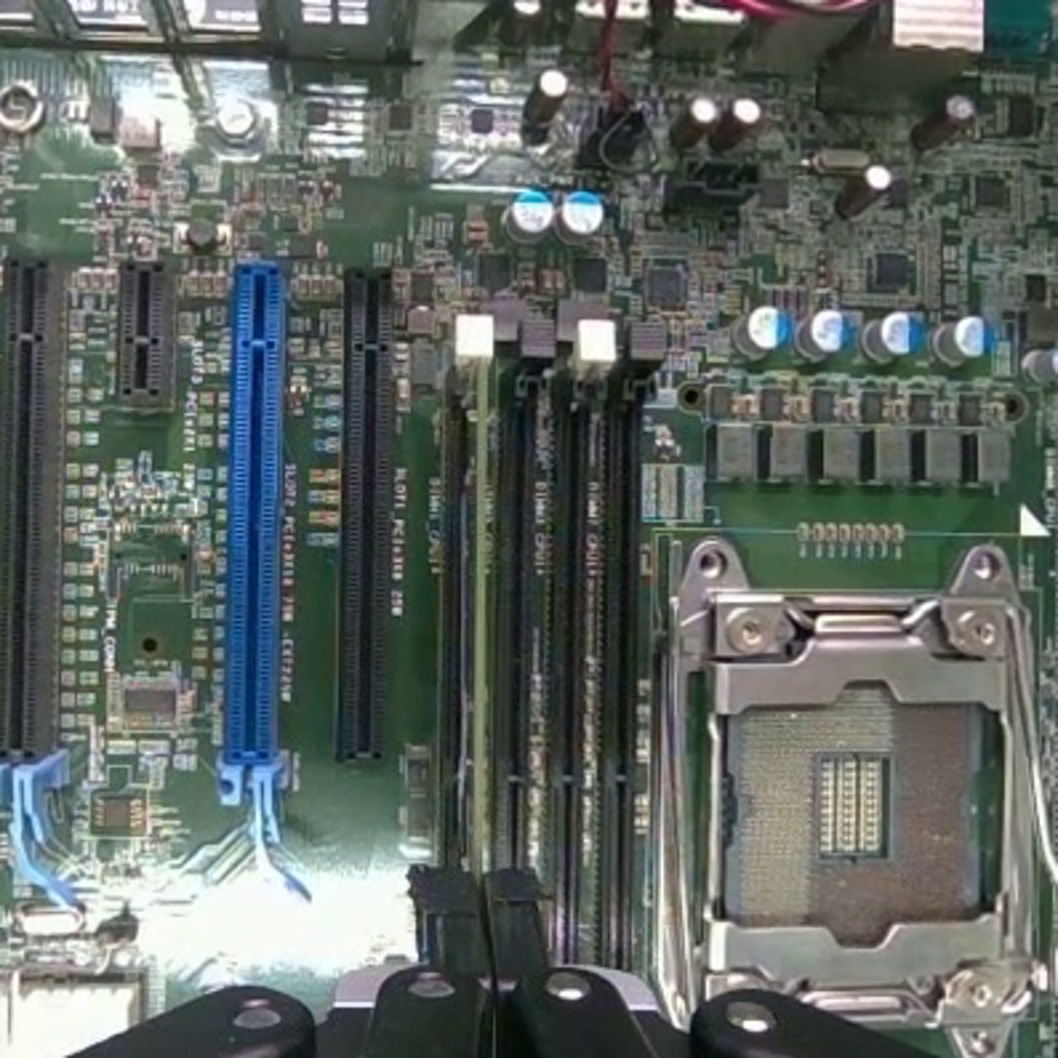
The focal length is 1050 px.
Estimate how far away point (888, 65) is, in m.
0.190
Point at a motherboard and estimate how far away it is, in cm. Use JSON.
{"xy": [139, 584], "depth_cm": 19.8}
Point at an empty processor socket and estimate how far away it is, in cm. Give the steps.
Position in the image: (856, 782)
Opposite edges: (664, 778), (1040, 793)
Apparent span = sqrt((1040 - 664)^2 + (793 - 778)^2) = 376 px
True span: about 7.7 cm
Depth = focal length * true span / apparent span = 1050 * 7.7 / 376 = 21.5 cm
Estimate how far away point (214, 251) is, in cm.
20.0
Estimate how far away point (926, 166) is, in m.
0.211
